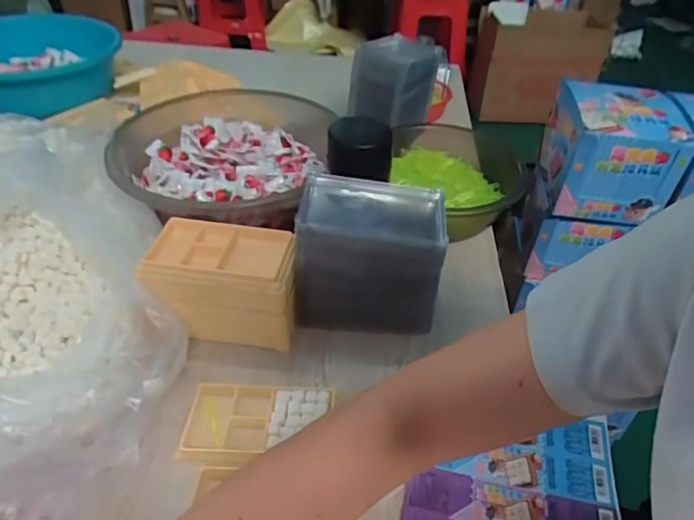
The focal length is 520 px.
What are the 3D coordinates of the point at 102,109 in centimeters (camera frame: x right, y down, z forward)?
(-41.0, -25.3, 91.4)

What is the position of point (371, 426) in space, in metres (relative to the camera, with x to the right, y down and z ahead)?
(0.016, 0.104, 0.326)

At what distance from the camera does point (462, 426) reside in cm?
31.3

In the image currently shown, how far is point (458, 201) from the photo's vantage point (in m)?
0.71

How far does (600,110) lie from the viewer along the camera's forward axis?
0.70 m

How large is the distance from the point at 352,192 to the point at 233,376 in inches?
8.63

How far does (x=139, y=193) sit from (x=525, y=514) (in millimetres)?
494

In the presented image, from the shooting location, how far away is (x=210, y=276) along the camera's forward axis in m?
0.49

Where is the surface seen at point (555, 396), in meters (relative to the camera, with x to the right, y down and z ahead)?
(0.112, 0.073, 0.272)

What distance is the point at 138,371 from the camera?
48.1 centimetres

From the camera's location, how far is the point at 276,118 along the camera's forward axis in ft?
2.79

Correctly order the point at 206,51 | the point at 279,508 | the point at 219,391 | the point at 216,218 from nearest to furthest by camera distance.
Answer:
1. the point at 279,508
2. the point at 219,391
3. the point at 216,218
4. the point at 206,51

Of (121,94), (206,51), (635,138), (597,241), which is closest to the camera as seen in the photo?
(635,138)

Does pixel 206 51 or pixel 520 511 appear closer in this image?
pixel 520 511

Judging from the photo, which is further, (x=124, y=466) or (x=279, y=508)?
(x=124, y=466)

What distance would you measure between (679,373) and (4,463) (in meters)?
0.40

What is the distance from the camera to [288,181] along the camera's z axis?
679 millimetres

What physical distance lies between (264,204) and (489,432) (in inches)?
14.14

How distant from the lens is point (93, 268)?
22.06 inches

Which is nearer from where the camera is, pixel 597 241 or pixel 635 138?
pixel 635 138

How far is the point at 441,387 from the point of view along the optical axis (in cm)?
32.0

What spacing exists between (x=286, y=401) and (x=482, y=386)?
0.774 ft

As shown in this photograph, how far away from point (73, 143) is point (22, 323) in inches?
9.52
